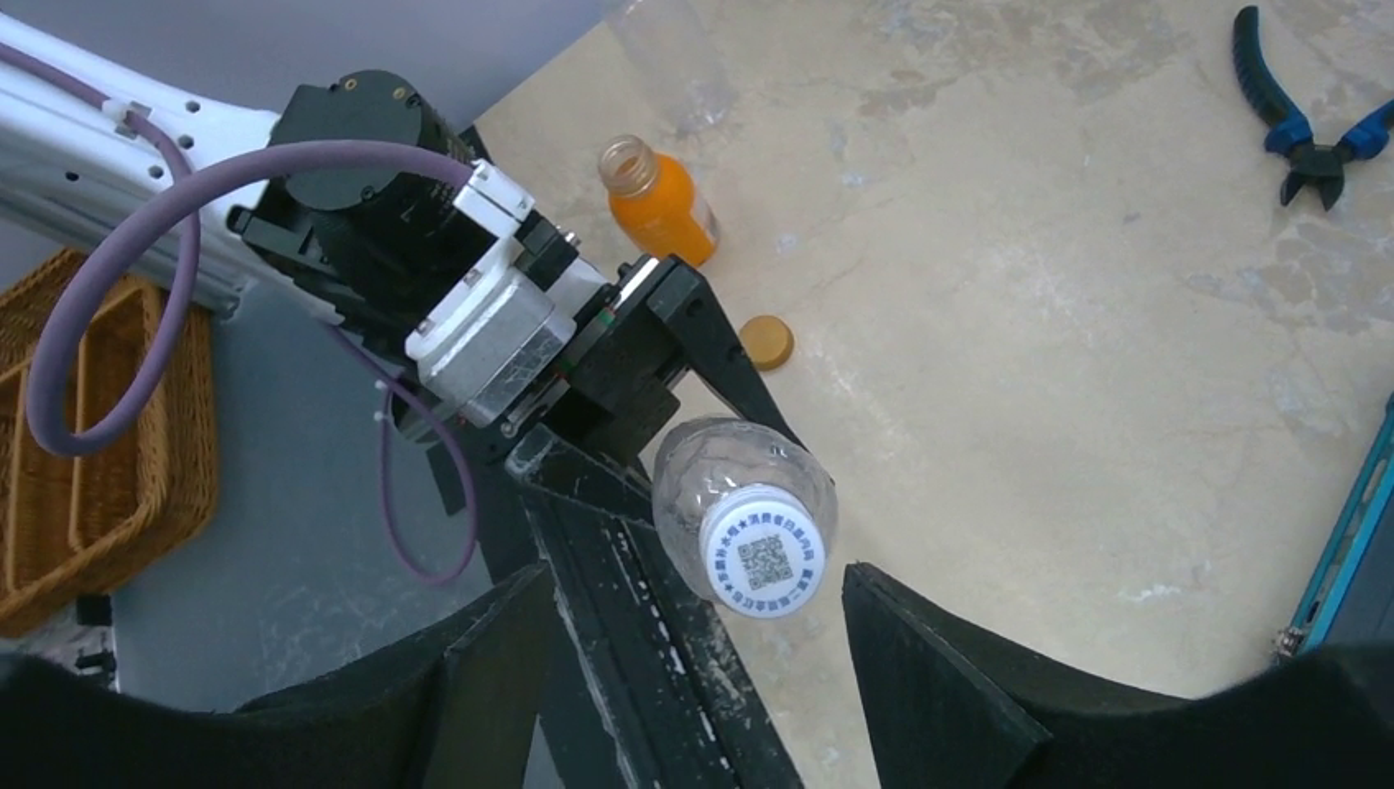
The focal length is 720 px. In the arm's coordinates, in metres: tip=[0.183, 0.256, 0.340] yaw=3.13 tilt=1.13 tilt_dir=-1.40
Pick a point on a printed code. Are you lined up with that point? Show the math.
Printed code: pixel (761, 554)
Going straight down, the gripper lands at: (889, 643)
Offset right in the picture ≈ 0.007 m (measured in the arm's xy plane; from this camera angle, the point appears left of the landing spot)
Offset up in the picture ≈ 0.009 m
Picture right, in the arm's axes = (cos(yaw), sin(yaw)) = (cos(3.13), sin(3.13)) = (-1.000, 0.012)
Picture up, in the arm's axes = (-sin(yaw), cos(yaw)) = (-0.012, -1.000)
Move = offset right × picture right + offset up × picture up = 0.007 × (-1.000, 0.012) + 0.009 × (-0.012, -1.000) = (-0.007, -0.009) m
Target = tip + move = (0.183, 0.256) + (-0.007, -0.009) = (0.176, 0.247) m
Distance to move = √((-0.007)² + (-0.009)²) = 0.011 m
Lined up (within 0.02 m)? 0.011 < 0.02, so yes
